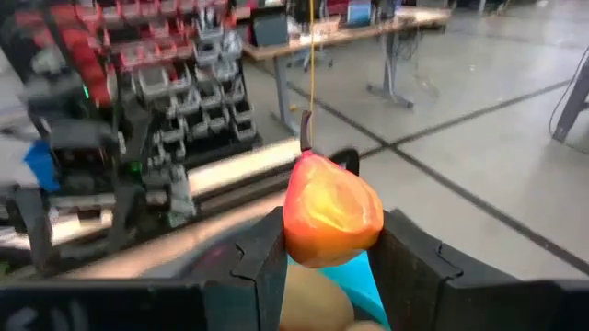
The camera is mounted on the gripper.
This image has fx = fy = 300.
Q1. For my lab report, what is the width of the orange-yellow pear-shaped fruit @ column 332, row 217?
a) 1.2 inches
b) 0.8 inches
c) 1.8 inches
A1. a)

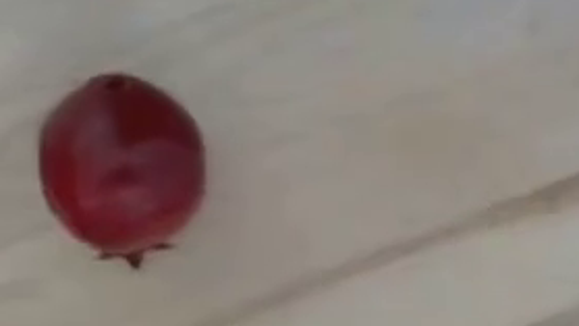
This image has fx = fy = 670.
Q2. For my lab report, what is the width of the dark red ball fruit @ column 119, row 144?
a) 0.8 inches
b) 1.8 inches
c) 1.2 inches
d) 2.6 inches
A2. b)

